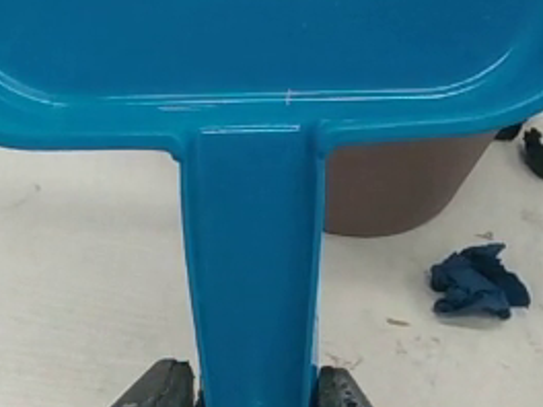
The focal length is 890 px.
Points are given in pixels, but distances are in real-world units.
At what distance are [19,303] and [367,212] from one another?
18.7 centimetres

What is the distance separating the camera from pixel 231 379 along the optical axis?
12.5 centimetres

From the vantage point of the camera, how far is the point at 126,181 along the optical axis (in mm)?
492

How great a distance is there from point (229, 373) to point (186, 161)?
3.0 cm

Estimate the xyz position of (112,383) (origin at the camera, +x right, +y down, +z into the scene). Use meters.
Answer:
(-0.074, 0.084, 0.410)

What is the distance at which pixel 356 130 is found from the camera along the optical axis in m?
0.125

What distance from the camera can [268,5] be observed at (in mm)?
133

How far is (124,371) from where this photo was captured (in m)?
0.415

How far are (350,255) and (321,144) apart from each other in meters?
0.371

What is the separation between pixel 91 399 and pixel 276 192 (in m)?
0.306

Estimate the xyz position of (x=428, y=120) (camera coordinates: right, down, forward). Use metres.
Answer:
(0.022, -0.011, 0.127)

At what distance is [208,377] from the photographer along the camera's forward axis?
12.5 cm

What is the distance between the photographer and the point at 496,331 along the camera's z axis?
1.566 ft

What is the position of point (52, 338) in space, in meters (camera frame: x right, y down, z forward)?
(-0.103, 0.064, 0.419)

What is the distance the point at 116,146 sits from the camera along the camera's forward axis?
0.125m

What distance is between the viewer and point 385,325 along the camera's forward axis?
0.464 meters
